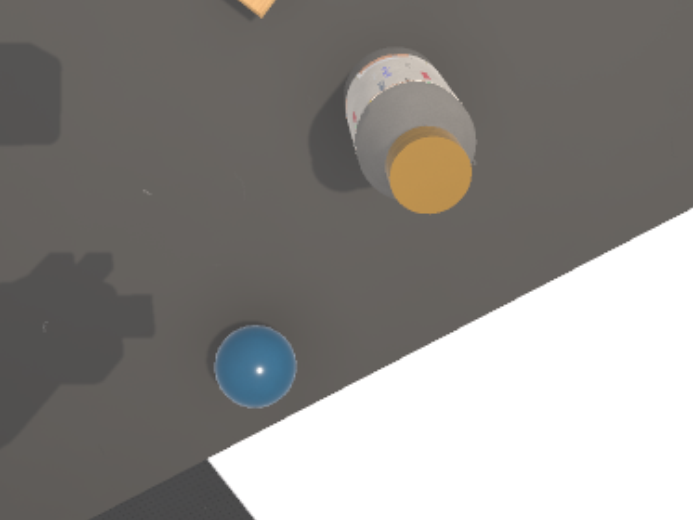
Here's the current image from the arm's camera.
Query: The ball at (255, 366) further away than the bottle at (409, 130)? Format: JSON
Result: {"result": true}
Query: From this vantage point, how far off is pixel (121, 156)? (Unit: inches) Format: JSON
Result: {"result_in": 16.1}
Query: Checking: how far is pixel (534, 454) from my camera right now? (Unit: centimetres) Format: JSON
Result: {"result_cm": 50.9}
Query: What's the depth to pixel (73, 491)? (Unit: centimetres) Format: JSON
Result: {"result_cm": 49.6}
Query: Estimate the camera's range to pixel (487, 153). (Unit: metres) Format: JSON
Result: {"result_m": 0.422}
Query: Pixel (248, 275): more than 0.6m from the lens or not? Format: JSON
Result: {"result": false}
